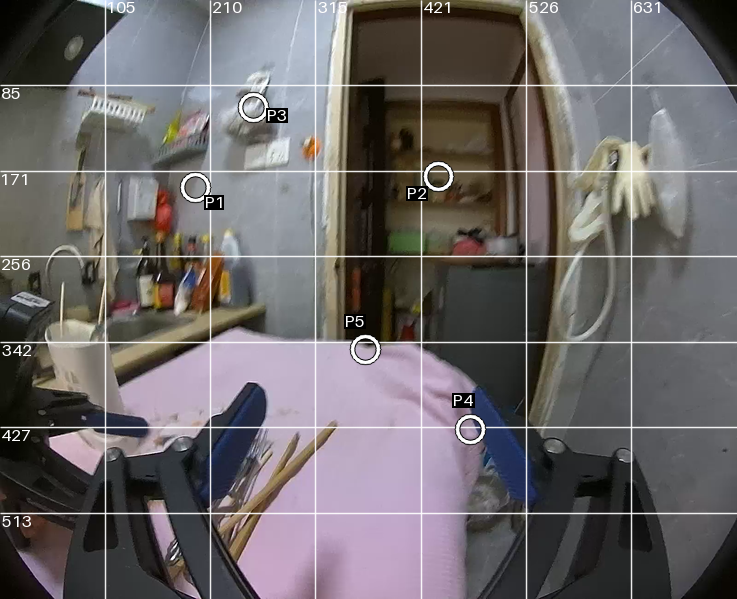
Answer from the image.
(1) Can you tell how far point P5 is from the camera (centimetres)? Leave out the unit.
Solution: 48.1
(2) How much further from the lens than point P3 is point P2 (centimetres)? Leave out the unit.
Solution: 122.1
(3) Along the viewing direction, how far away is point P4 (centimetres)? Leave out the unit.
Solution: 31.2
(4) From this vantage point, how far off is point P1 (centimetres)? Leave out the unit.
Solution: 88.9
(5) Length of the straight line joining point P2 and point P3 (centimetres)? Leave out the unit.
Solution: 155.7
